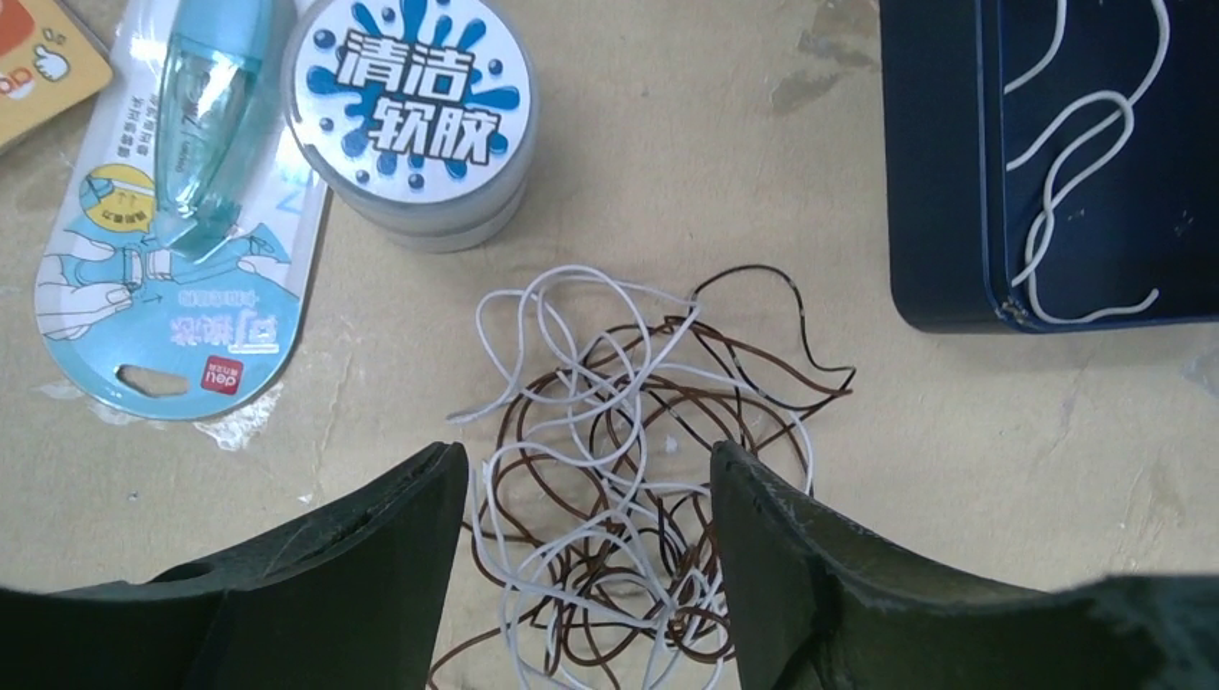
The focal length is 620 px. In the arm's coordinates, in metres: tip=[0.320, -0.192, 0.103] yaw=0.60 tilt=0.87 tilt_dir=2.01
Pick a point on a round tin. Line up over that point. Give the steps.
Round tin: at (408, 71)
Going straight down, the gripper lands at: (553, 423)
Gap right in the image: about -0.044 m
Gap up in the image: about 0.097 m
Image right, in the arm's axes = (cos(yaw), sin(yaw)) = (cos(0.60), sin(0.60)) = (0.825, 0.565)
Image up, in the arm's axes = (-sin(yaw), cos(yaw)) = (-0.565, 0.825)
Move = gap right * image right + gap up * image up = -0.044 * (0.825, 0.565) + 0.097 * (-0.565, 0.825) = (-0.091, 0.055) m
Goal = tip + move = (0.320, -0.192) + (-0.091, 0.055) = (0.229, -0.137) m
Length of the move = sqrt((-0.091)^2 + 0.055^2) = 0.106 m
Lined up already (within 0.02 m)? 0.106 >= 0.02, so no
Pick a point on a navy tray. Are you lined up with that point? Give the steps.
Navy tray: at (1136, 236)
Going straight down, the gripper lands at: (553, 423)
Gap right in the image: about 0.266 m
Gap up in the image: about 0.083 m
Image right, in the arm's axes = (cos(yaw), sin(yaw)) = (cos(0.60), sin(0.60)) = (0.825, 0.565)
Image up, in the arm's axes = (-sin(yaw), cos(yaw)) = (-0.565, 0.825)
Move = gap right * image right + gap up * image up = 0.266 * (0.825, 0.565) + 0.083 * (-0.565, 0.825) = (0.173, 0.219) m
Goal = tip + move = (0.320, -0.192) + (0.173, 0.219) = (0.493, 0.027) m
Length of the move = sqrt(0.173^2 + 0.219^2) = 0.279 m
Lined up (within 0.02 m)? 0.279 >= 0.02, so no
